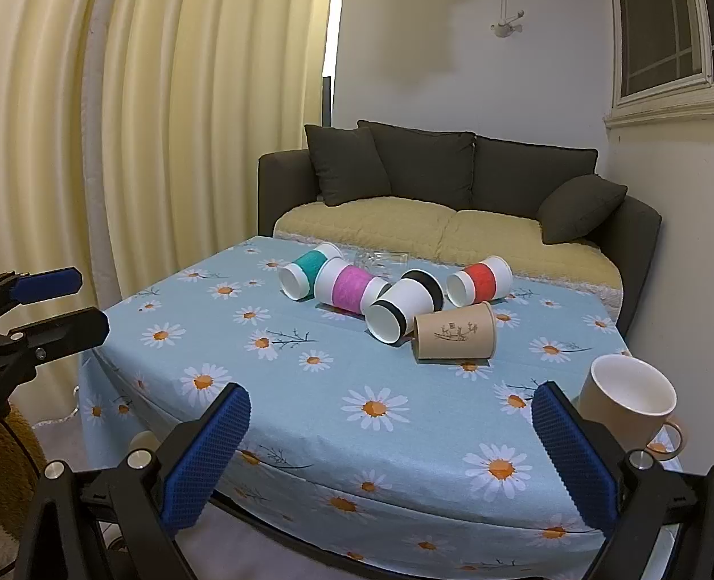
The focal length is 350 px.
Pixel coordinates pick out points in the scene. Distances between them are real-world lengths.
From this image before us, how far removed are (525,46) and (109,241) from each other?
179.4 centimetres

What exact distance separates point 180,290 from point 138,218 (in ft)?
1.874

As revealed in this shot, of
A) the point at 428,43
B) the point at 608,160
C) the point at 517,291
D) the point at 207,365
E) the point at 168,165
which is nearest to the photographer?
the point at 207,365

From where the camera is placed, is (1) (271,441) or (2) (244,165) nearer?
(1) (271,441)

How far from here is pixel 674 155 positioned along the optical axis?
620 mm

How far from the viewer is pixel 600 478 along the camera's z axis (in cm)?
5.9

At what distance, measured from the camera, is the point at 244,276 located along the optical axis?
2.002 feet

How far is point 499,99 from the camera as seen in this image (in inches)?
52.77

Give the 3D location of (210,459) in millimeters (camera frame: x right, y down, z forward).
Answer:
(-42, 47, 84)

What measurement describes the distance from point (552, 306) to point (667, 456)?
0.362m

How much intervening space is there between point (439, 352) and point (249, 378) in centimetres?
21.3

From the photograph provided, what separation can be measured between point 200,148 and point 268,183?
0.287m

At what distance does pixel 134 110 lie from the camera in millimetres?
771

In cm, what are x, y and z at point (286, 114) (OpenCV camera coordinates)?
(-35.0, -83.2, 150.1)

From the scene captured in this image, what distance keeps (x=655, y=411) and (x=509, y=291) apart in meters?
0.339

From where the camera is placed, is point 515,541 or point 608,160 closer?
point 515,541

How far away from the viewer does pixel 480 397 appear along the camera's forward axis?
0.340 m

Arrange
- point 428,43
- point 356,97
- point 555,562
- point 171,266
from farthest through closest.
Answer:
point 356,97 → point 428,43 → point 171,266 → point 555,562

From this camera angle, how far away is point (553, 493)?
22.0cm

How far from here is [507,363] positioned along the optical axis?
0.394 metres

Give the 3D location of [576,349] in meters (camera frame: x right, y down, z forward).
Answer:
(0.305, 0.085, 0.415)

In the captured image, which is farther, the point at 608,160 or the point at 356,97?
the point at 356,97

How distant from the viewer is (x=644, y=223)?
73.4cm
